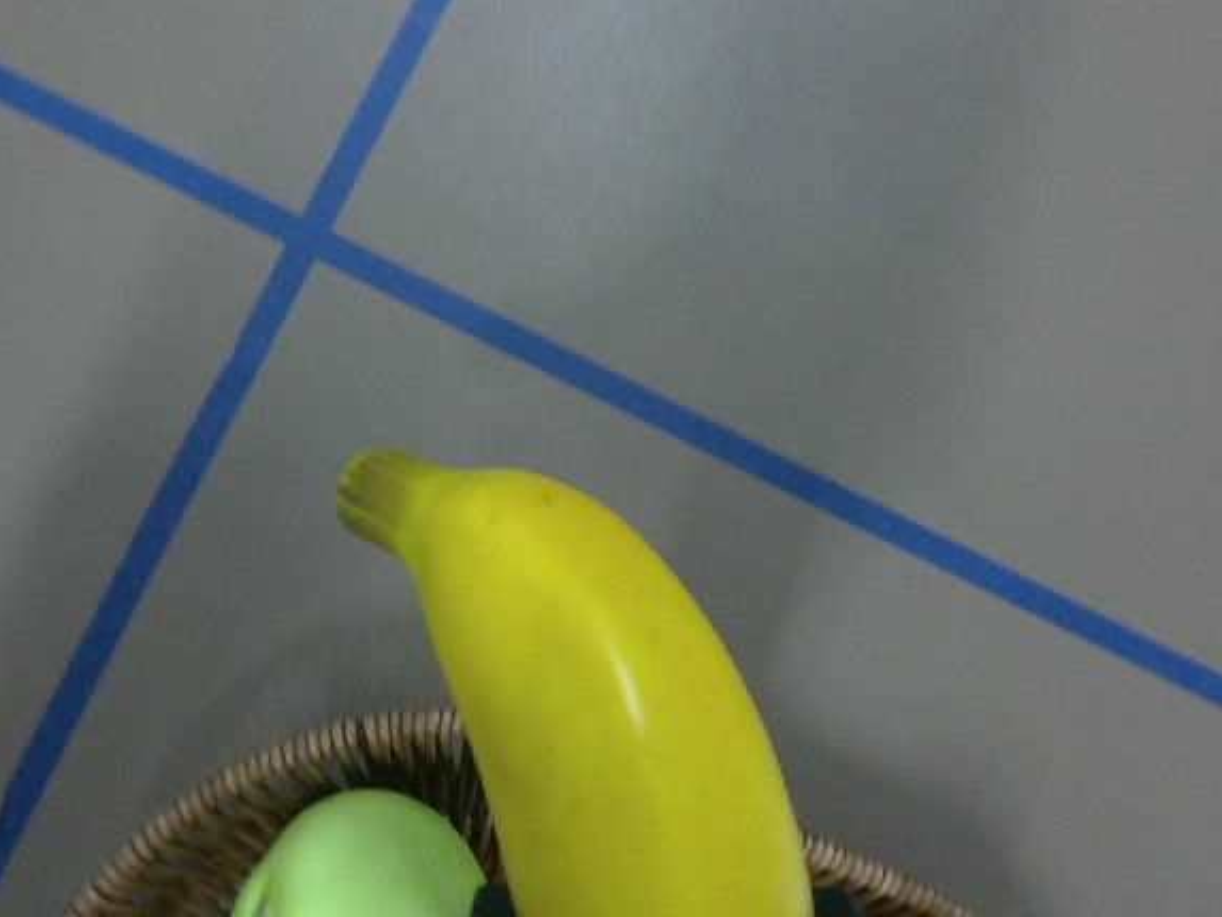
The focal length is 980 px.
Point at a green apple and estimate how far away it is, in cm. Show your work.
Pixel: (365, 851)
Edges: (267, 853), (472, 853)
Span in pixels = 472 - 267 = 205 px
Physical span ~ 5.3 cm
Distance from the camera = focal length * physical span / span in pixels = 980 * 5.3 / 205 = 25.3 cm
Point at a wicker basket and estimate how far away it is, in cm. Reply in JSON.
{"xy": [184, 864], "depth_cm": 25.8}
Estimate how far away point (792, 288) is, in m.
0.322
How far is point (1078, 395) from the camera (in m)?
0.329
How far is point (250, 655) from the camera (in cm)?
29.3
